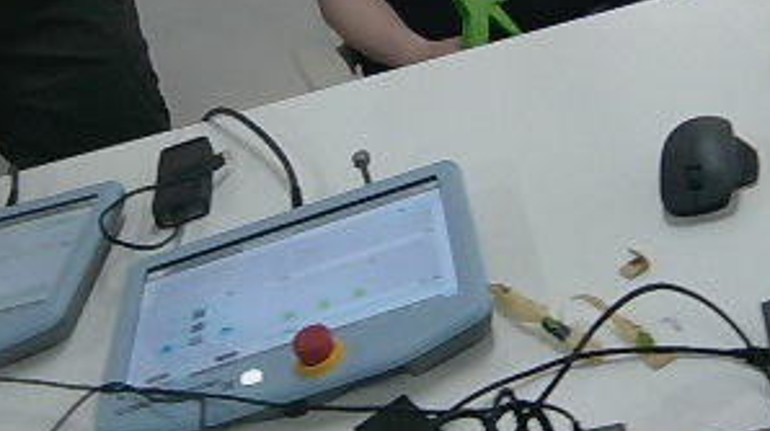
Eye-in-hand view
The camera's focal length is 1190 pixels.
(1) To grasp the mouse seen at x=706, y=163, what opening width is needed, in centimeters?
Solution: That'd be about 7.3 centimeters.
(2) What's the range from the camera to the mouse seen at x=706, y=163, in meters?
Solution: The camera is 0.890 meters from the mouse seen at x=706, y=163.
